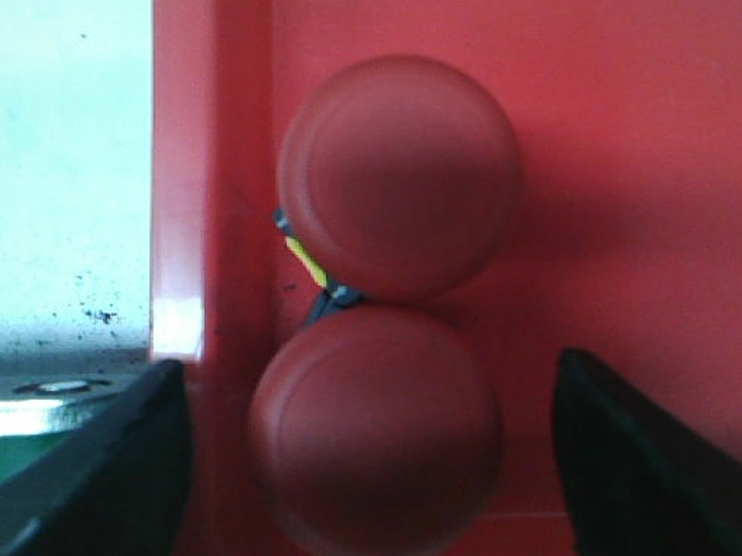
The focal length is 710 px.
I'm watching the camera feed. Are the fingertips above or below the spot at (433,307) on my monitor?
In the image, the fingertips are below the spot at (433,307).
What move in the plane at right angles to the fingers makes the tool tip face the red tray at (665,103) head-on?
Adjust 7.5 centimetres right and 3.2 centimetres up.
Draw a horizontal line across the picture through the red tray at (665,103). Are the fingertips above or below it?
In the picture, the fingertips are below the red tray at (665,103).
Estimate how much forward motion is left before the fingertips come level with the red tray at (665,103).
9.2 centimetres from the fingertips.
